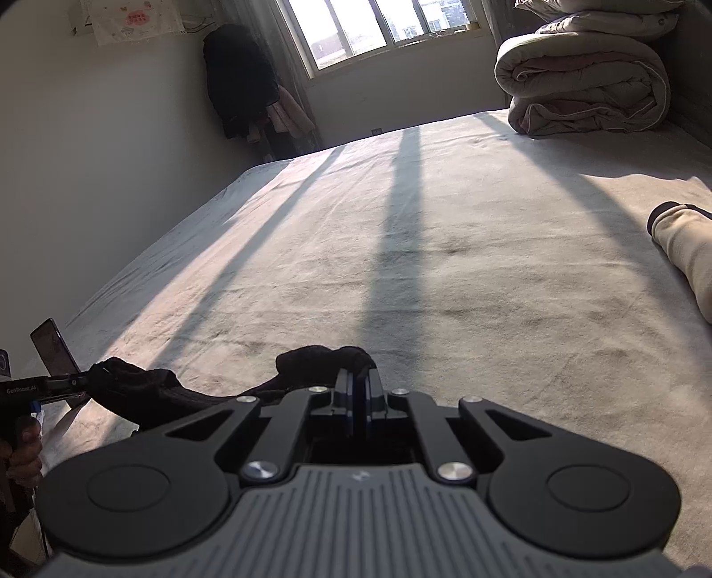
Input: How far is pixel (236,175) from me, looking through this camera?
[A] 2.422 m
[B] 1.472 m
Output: [A] 2.422 m
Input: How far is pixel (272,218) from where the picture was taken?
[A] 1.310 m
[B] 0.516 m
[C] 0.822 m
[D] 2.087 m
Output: [C] 0.822 m
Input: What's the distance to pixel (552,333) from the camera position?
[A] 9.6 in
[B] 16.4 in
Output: [A] 9.6 in
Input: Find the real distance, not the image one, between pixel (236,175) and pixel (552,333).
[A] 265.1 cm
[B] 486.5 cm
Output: [A] 265.1 cm
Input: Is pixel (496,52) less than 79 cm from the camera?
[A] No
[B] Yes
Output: [A] No
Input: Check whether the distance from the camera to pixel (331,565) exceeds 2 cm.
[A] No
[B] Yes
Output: [B] Yes
